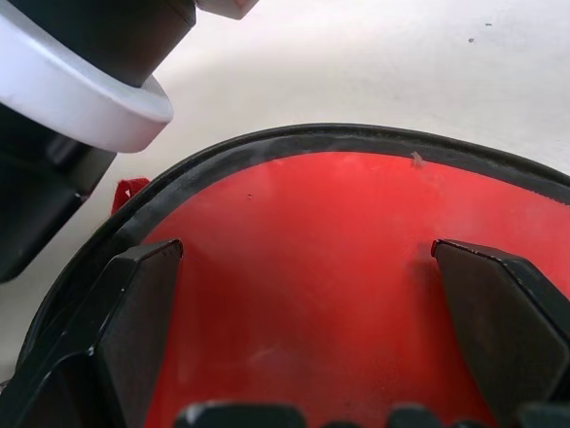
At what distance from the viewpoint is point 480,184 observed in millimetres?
119

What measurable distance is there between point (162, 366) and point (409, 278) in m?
0.069

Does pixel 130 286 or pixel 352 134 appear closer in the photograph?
pixel 130 286

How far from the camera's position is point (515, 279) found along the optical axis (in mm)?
70

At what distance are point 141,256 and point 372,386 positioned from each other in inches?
2.41

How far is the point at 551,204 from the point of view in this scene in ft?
0.362

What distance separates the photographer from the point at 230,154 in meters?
0.141

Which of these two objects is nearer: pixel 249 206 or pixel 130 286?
pixel 130 286

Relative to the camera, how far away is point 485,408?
0.250 ft

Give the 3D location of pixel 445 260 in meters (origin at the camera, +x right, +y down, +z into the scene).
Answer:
(0.043, 0.013, 0.104)

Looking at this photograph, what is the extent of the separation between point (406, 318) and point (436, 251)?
2.3cm

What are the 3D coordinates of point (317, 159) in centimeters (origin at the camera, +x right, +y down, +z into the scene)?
(1.1, -1.9, 13.3)

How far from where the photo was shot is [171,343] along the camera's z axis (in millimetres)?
91

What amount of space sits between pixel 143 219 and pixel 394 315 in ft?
0.267

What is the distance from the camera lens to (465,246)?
0.099m

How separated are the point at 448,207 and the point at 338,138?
45mm

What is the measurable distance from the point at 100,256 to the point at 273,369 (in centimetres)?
6.2

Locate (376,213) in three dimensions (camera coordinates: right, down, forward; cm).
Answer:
(2.9, 0.0, 12.2)

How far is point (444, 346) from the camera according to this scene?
91 mm

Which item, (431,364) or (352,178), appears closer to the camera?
(431,364)

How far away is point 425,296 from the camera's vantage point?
0.340 ft
